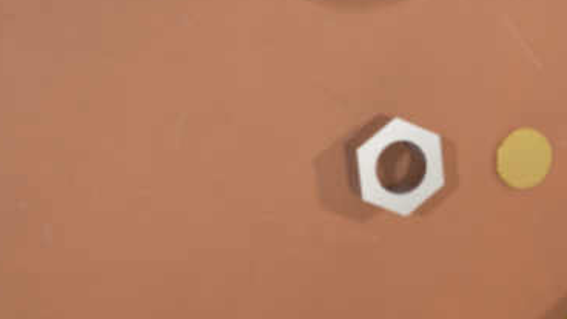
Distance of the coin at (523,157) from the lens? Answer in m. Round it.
The coin at (523,157) sits 0.24 metres from the camera.

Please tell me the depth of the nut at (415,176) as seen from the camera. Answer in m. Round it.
Relative to the camera, the nut at (415,176) sits at a depth of 0.23 metres.

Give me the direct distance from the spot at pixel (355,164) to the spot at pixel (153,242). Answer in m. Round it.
The direct distance between the spot at pixel (355,164) and the spot at pixel (153,242) works out to 0.06 metres.

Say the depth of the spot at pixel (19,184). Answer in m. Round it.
The camera is separated from the spot at pixel (19,184) by 0.21 metres.

